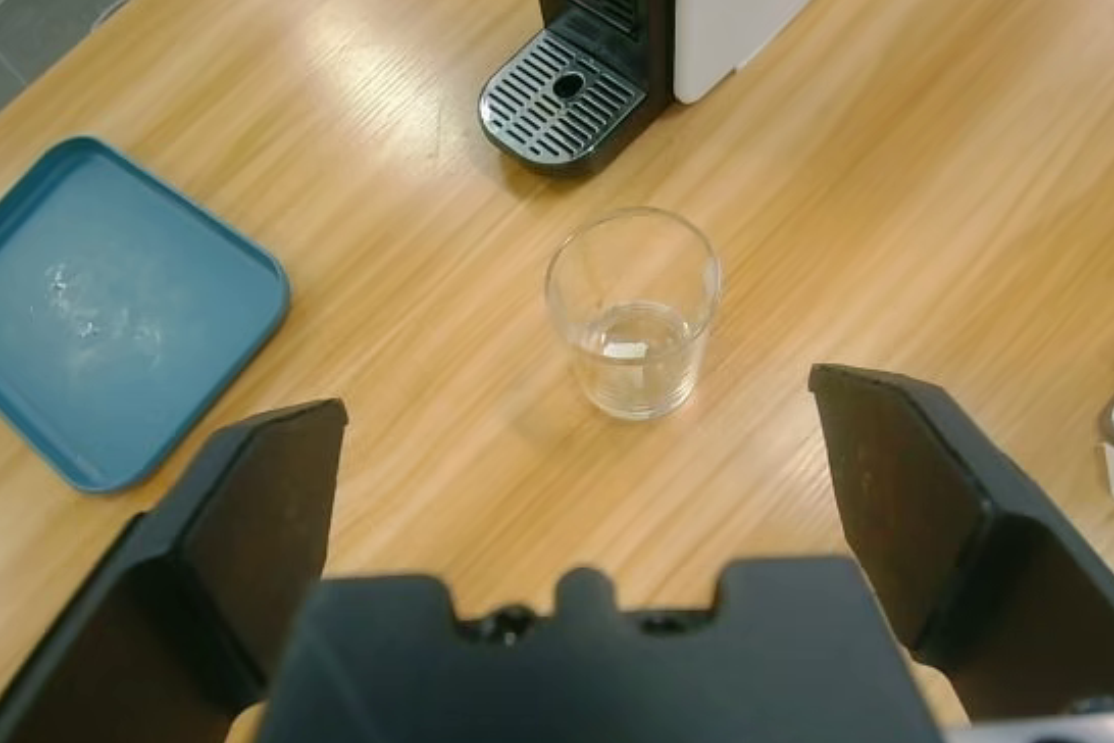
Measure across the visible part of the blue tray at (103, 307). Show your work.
True span ~ 17.1 cm
Edge pixels: (5, 416), (192, 204)
Apparent span = sqrt((192 - 5)**2 + (416 - 204)**2) = 283 px
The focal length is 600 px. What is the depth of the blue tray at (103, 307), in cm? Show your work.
Distance = focal length * true span / apparent span = 600 * 17.1 / 283 = 36.3 cm
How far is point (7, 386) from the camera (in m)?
0.370
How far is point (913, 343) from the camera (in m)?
0.310
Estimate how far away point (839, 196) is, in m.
0.338
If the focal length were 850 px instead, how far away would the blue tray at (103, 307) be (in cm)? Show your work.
Distance = focal length * true span / apparent span = 850 * 17.1 / 283 = 51.4 cm
